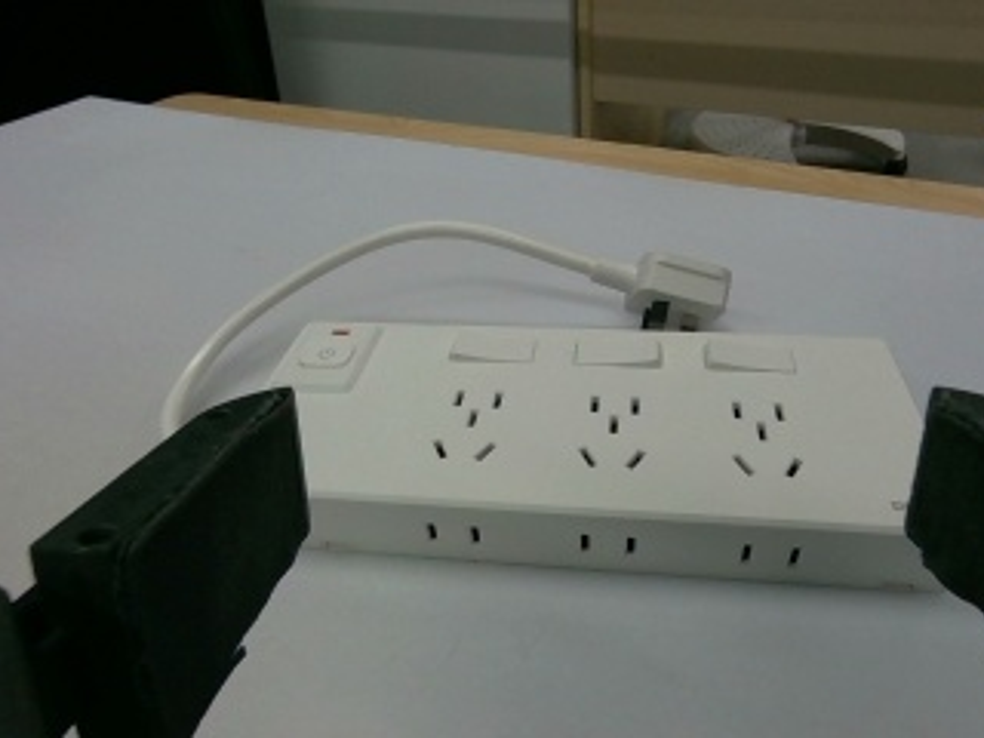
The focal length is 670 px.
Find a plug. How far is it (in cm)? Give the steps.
Location: (681, 284)
Edges: (634, 287), (725, 302)
Apparent span = √((725 − 634)² + (302 − 287)²) = 92 px
Physical span ≈ 3.5 cm
Depth = focal length × physical span ÷ apparent span = 670 × 3.5 ÷ 92 = 25.5 cm
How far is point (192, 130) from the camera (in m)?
0.535
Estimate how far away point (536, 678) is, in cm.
16.7
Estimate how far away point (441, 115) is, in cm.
166.9
